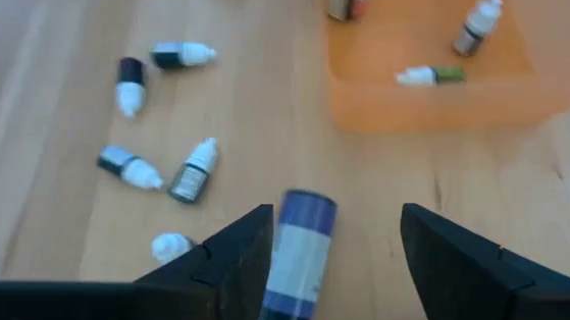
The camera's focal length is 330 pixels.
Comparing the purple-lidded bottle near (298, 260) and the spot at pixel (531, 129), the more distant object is the spot at pixel (531, 129).
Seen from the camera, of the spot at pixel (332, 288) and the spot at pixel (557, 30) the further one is the spot at pixel (557, 30).
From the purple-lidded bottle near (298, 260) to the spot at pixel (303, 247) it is 0.3 inches.
